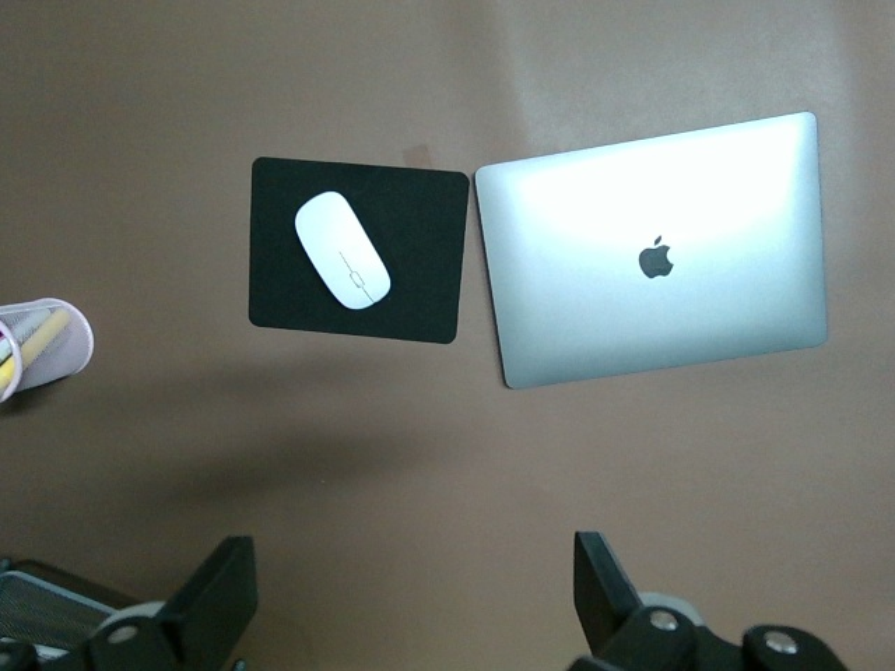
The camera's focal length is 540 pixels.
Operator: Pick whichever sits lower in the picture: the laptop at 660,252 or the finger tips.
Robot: the finger tips
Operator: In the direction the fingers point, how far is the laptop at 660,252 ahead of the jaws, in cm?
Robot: 34.4 cm
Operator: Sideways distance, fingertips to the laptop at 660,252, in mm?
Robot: 202 mm to the right
